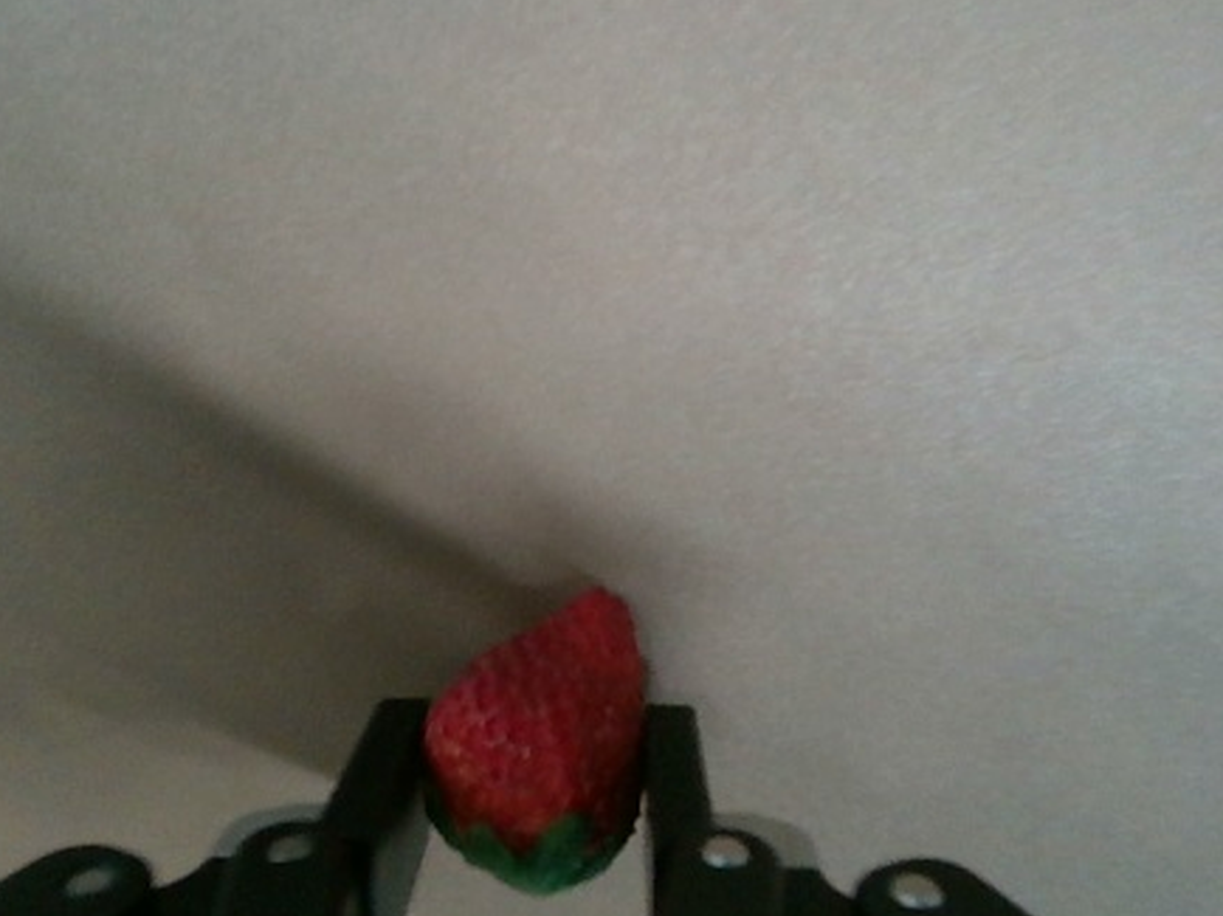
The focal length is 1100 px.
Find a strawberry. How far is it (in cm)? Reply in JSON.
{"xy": [536, 737], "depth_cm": 13.4}
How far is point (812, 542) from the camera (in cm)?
15.4
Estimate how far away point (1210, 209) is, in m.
0.145
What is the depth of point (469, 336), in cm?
14.4
